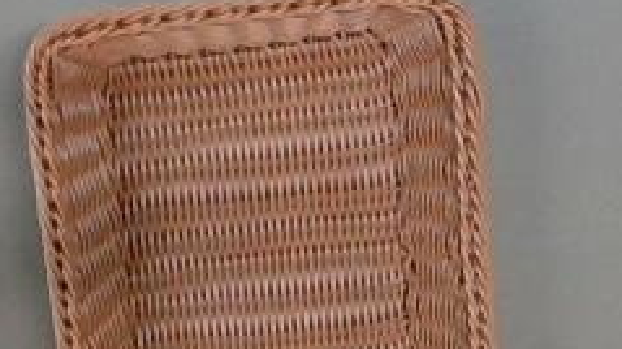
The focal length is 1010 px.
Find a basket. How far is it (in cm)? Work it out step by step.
Position in the image: (261, 162)
Edges: (52, 310), (487, 266)
Size in pixels = √((487 − 52)² + (310 − 266)²) = 437 px
Physical size ≈ 24.2 cm
Depth = focal length × physical size ÷ size in pixels = 1010 × 24.2 ÷ 437 = 55.9 cm
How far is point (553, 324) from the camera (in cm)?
62.0
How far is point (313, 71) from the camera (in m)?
0.596
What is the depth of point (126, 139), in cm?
60.1
